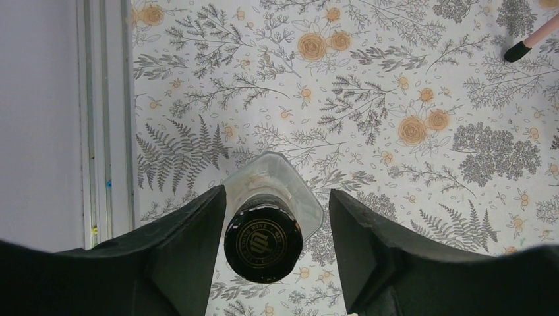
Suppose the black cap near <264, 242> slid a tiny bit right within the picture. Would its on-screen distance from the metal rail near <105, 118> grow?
Yes.

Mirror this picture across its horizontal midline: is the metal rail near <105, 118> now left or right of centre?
Left.

